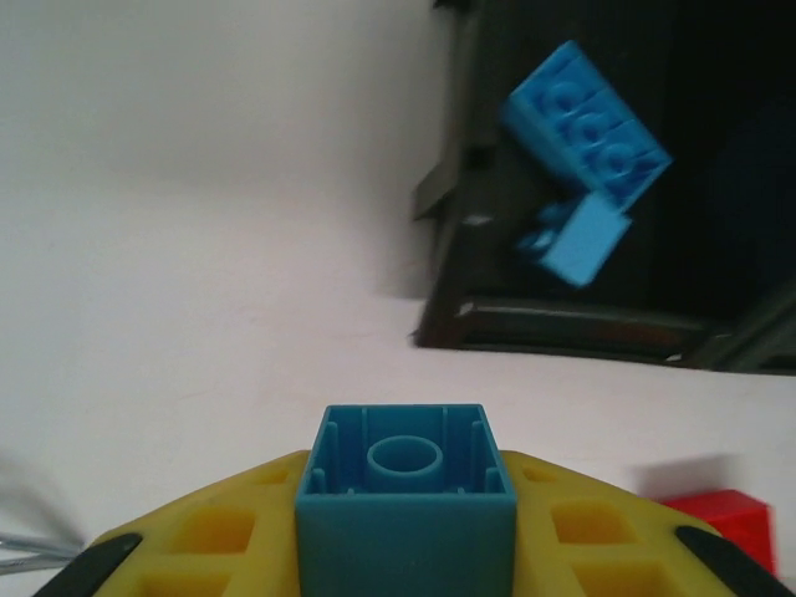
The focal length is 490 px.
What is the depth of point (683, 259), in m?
0.199
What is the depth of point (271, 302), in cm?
19.7
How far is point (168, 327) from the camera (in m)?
0.191
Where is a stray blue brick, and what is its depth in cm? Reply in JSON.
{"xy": [565, 115], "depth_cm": 19.0}
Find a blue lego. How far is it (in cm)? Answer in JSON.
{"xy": [407, 498], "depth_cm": 6.8}
